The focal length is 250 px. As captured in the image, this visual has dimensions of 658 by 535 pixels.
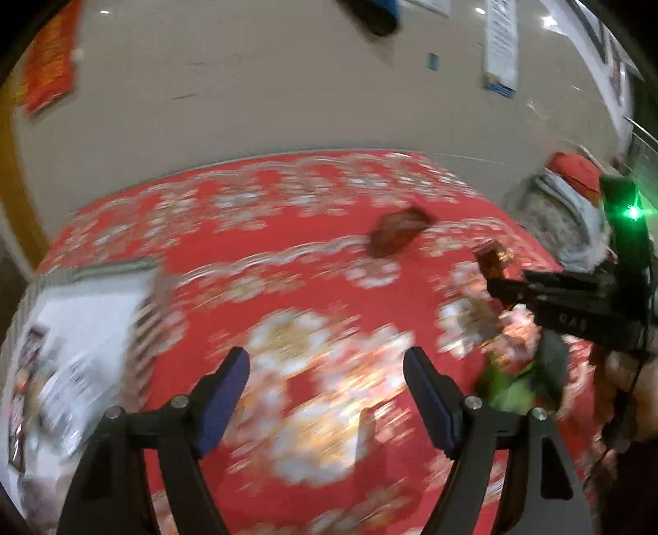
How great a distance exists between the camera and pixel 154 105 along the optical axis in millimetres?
308

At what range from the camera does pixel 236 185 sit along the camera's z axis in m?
0.36

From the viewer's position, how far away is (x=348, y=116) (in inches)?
18.44

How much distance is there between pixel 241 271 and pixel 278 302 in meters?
0.05

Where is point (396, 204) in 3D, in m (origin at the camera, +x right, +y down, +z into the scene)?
(0.102, -0.113, 0.341)

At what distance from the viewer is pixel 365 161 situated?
0.46 m

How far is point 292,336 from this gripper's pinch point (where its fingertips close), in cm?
6.0

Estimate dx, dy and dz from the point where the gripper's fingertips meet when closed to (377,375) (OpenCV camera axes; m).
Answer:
(0.037, 0.030, 0.035)

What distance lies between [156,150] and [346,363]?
1.709 feet

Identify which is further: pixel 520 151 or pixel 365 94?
pixel 520 151

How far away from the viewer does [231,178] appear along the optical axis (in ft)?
1.24

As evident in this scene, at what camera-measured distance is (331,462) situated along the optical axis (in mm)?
123

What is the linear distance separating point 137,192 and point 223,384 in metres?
0.47

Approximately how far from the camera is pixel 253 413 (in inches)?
5.57

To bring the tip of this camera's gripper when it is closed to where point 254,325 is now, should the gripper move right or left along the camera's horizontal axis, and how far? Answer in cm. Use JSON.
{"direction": "left", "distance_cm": 5.5}

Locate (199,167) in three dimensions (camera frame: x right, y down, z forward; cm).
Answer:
(-25.8, -23.7, 43.1)

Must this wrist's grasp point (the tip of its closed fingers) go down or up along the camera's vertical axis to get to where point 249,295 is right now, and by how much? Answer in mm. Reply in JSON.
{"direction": "up", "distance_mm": 24}

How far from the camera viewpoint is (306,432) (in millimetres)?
136

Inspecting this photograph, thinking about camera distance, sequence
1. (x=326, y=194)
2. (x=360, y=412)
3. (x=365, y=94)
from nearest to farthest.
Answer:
(x=360, y=412), (x=326, y=194), (x=365, y=94)

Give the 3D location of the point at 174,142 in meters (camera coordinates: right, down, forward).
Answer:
(-0.300, -0.280, 0.378)

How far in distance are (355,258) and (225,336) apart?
144 mm

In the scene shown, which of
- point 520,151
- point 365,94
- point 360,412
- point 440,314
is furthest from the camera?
point 520,151

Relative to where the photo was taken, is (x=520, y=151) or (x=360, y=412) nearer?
(x=360, y=412)

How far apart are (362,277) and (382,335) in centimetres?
6.4

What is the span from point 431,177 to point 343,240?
304 millimetres

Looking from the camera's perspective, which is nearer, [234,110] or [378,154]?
[234,110]

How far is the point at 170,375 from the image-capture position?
15.1 centimetres
